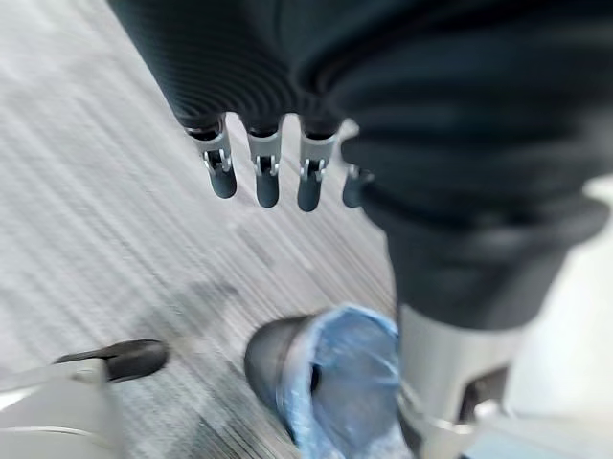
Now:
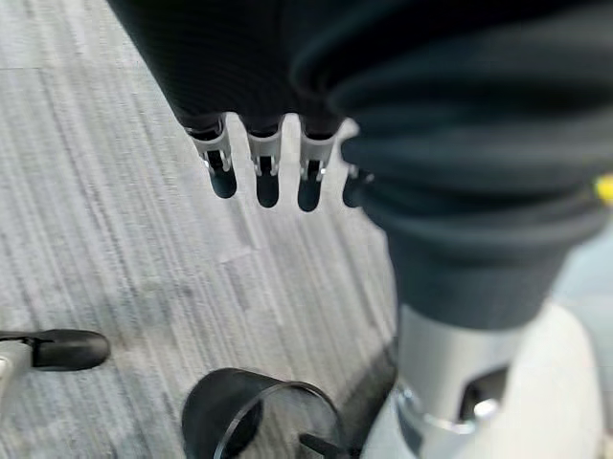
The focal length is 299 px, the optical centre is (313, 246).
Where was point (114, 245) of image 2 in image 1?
[127, 249]
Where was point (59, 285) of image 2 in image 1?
[98, 301]
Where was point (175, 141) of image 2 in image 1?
[137, 128]
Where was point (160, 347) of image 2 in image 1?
[209, 323]
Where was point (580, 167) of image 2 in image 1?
on the gripper
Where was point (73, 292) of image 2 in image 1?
[113, 303]
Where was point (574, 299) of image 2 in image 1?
hidden
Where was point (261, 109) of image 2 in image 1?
on the gripper
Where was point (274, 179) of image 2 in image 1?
on the gripper
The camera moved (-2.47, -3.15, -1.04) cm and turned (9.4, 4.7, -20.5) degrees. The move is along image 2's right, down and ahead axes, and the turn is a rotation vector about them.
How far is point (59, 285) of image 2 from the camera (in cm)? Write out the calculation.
In image 1: (98, 301)
Lens distortion: small
Corrected for the turn = (98, 301) rotated by (-9.4, -4.7, 20.5) degrees = (37, 266)
Shift in x = 37 − 59 = -22 px
Pixels from centre = 37 − 313 = -276 px
Depth = (focal length × move right − pixels from centre × move ahead) ÷ shift = (299 × (-2.47) − (-276) × (-1.04)) ÷ (-22) = (-738.53 − 287.04) ÷ (-22) = -1025.57 ÷ (-22) = 46.6 cm
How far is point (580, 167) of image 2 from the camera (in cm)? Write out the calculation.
In image 1: it moves with the camera, so can't triangulate
Depth by eye ≈ 5.0 cm
